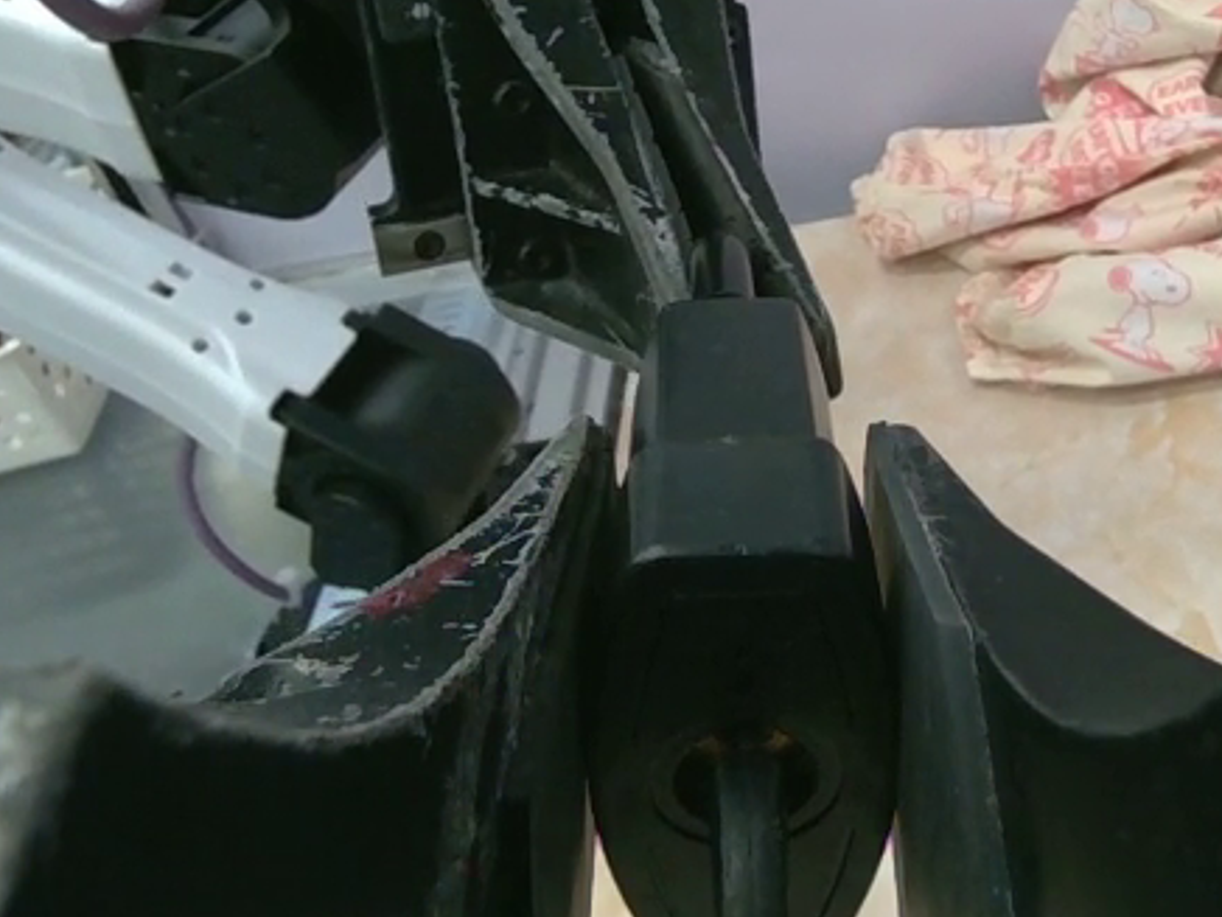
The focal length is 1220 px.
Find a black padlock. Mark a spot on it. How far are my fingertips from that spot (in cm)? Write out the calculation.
Where the fingertips would meet: at (761, 448), depth ≈ 14.9 cm
Black padlock: at (738, 764), depth ≈ 10.5 cm
Ahead = object depth − fingertip depth = 10.5 − 14.9 = -4.4 cm
Right of the fingertips ≈ -0.1 cm
Down from the fingertips ≈ 2.1 cm
Straight-line distance = √(ahead² + right² + down²) = √((-4.4)² + (-0.1)² + 2.1²) = 4.9 cm
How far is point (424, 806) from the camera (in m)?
0.061
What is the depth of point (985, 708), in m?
0.077
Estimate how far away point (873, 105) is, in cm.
73.8
